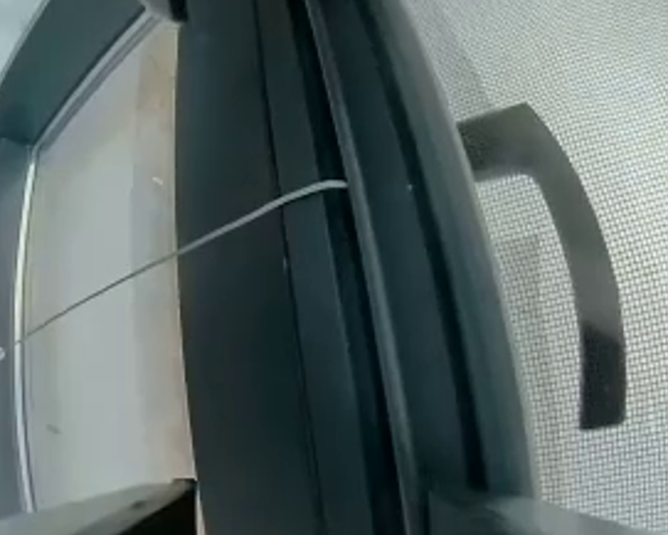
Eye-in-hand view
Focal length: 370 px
How much distance separates the camera from the spot at (442, 203) in inches? Leave out the unit. -> 4.7
Which has more distance from the camera: the spot at (632, 166) or the spot at (35, 191)? -> spot at (35, 191)
Compute the norm of the vector from the spot at (35, 191) to the spot at (351, 506). [inches] Leave out the unit. -> 25.9
